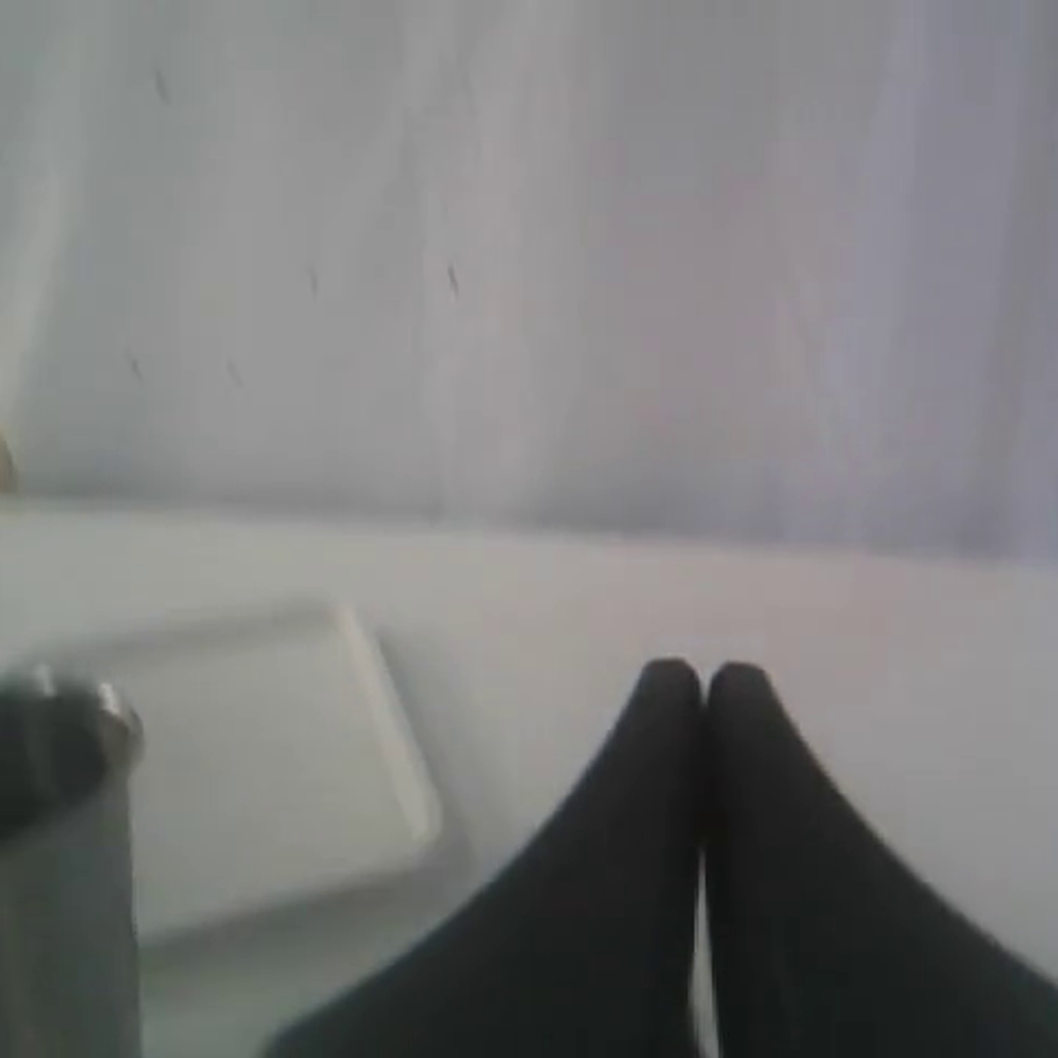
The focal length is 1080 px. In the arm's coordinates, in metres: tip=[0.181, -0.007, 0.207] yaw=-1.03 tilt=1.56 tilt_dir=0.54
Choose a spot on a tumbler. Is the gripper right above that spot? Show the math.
Tumbler: pixel (56, 862)
Spot straight below the gripper: below the image
Error right in the image ≈ -0.161 m
Error up in the image ≈ 0.128 m
Image right, in the arm's axes = (cos(yaw), sin(yaw)) = (cos(-1.03), sin(-1.03)) = (0.515, -0.857)
Image up, in the arm's axes = (-sin(yaw), cos(yaw)) = (0.857, 0.515)
Move = error right × image right + error up × image up = -0.161 × (0.515, -0.857) + 0.128 × (0.857, 0.515) = (0.027, 0.204) m
Target = tip + move = (0.181, -0.007) + (0.027, 0.204) = (0.208, 0.197) m
Distance to move = √(0.027² + 0.204²) = 0.206 m
Lined up (within 0.02 m)? 0.206 ≥ 0.02, so no
